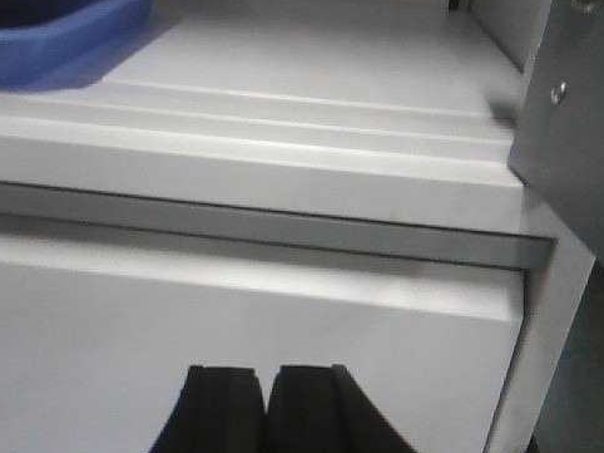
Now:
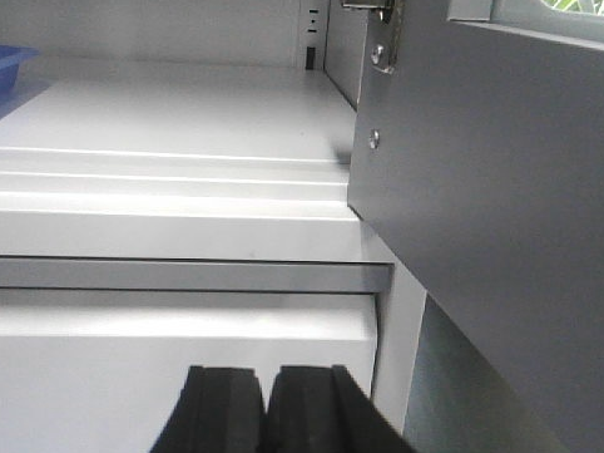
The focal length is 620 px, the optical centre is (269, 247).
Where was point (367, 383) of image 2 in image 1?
[502, 370]
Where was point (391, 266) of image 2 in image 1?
[552, 242]
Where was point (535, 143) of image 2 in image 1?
out of view
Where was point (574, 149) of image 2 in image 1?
out of view
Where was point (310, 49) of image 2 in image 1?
out of view
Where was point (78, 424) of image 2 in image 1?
hidden
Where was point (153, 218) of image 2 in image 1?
[290, 170]
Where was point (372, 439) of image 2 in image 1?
on the gripper
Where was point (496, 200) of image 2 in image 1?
out of view
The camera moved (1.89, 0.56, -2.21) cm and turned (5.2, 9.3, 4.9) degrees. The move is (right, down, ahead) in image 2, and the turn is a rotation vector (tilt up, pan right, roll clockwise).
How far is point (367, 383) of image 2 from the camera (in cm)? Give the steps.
In image 1: (502, 370)
Lens distortion: small
Without the rotation = (502, 370) rotated by (-5.2, -9.3, -4.9) degrees = (408, 407)
Shift in x = 408 - 367 = 41 px
Pixels from centre = 408 - 269 = 139 px
Depth = (focal length * move right - pixels from centre * move ahead) / shift = (620 * 1.89 - 139 * (-2.21)) / 41 = (1171.8 - (-307.19)) / 41 = 1478.99 / 41 = 36.1 cm
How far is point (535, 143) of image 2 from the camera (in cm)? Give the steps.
In image 1: out of view, so can't triangulate
Depth by eye ≈ 18.1 cm
